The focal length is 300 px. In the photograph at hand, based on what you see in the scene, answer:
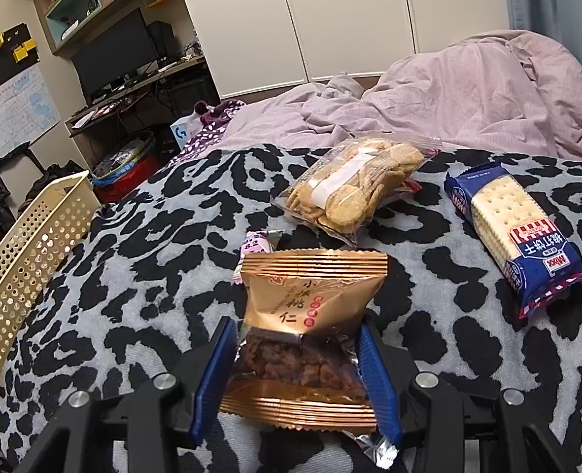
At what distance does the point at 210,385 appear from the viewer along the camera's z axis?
0.081 m

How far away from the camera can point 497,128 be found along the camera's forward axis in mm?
458

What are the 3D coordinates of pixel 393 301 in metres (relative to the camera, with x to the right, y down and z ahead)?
(0.054, 0.034, 0.151)

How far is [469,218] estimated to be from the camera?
0.171 m

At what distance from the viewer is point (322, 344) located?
0.105 m

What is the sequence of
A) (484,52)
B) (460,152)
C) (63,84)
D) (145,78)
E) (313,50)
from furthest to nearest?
(63,84), (145,78), (313,50), (484,52), (460,152)

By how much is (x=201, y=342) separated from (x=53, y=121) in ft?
8.205

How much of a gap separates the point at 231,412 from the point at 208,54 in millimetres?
1448

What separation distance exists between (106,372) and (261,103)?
1111 millimetres

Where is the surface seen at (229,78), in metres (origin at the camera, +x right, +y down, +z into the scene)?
(-0.283, -0.727, 1.245)

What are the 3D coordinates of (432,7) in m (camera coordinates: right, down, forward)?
(0.504, -0.835, 0.772)

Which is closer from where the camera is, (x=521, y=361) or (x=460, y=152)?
(x=521, y=361)

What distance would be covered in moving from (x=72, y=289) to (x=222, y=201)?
17.1cm

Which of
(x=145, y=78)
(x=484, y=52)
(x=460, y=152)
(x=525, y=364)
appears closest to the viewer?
(x=525, y=364)

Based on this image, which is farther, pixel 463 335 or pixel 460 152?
pixel 460 152

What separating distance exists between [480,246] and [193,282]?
0.618 feet

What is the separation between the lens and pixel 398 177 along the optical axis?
19.0 centimetres

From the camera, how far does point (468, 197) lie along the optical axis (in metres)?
0.169

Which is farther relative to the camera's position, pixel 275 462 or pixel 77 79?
pixel 77 79

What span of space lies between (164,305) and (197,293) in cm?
2.6

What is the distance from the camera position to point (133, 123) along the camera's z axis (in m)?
2.156

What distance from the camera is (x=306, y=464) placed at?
101 mm

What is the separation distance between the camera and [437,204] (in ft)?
0.646
